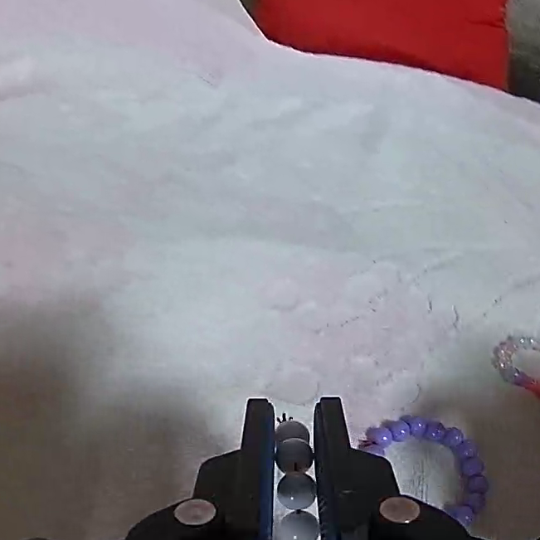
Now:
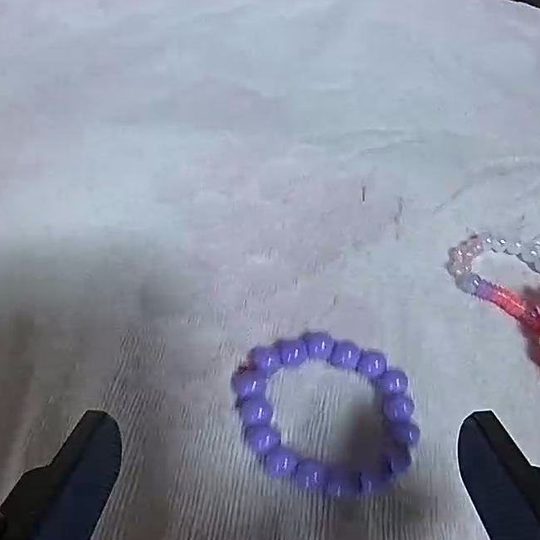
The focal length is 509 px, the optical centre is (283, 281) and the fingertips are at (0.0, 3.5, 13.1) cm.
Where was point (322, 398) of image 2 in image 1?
[420, 461]
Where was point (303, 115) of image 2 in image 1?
[366, 229]
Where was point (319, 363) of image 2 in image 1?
[417, 438]
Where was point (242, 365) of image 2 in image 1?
[363, 441]
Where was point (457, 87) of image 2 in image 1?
[486, 200]
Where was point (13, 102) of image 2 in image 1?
[94, 193]
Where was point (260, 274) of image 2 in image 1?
[364, 372]
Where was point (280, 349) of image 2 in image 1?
[390, 428]
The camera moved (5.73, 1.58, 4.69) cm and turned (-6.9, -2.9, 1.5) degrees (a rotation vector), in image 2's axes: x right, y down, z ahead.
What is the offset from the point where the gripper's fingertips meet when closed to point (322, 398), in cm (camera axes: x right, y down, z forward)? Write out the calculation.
In image 1: (420, 461)
Lens distortion: too large to triangulate
Depth by eye: about 15.9 cm
Right of the camera = (x - centre x) * depth / focal length = (322 - 283) * 15.9 / 509 = 1.2 cm
Down from the camera = (y - centre y) * depth / focal length = (398 - 281) * 15.9 / 509 = 3.7 cm
Offset = (right, down, depth) - fingertips = (1.2, 3.7, 15.9) - (0.0, 3.5, 13.1) = (1.2, 0.2, 2.8) cm
Would closing now pinch that exact spot? no
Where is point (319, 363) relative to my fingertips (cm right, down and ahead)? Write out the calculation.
In image 1: (417, 438)
Lens distortion: large, but it mostly cancels out here
Without the rotation = (417, 438) rotated by (6.9, 2.9, -1.5) degrees = (444, 371)
Disparity in x = 444 - 319 = 125 px
Pixels from centre = 444 - 283 = 161 px
Depth = (focal length * move right - pixels from centre * move ahead) / disparity = (509 * 5.73 - 161 * 4.69) / 125 = (2916.57 - 755.09) / 125 = 2161.48 / 125 = 17.3 cm
Right of the camera = (x - centre x) * depth / focal length = (319 - 283) * 17.3 / 509 = 1.2 cm
Down from the camera = (y - centre y) * depth / focal length = (363 - 281) * 17.3 / 509 = 2.8 cm
Offset = (right, down, depth) - fingertips = (1.2, 2.8, 17.3) - (0.0, 3.5, 13.1) = (1.2, -0.7, 4.2) cm
Would closing now pinch that exact spot? no
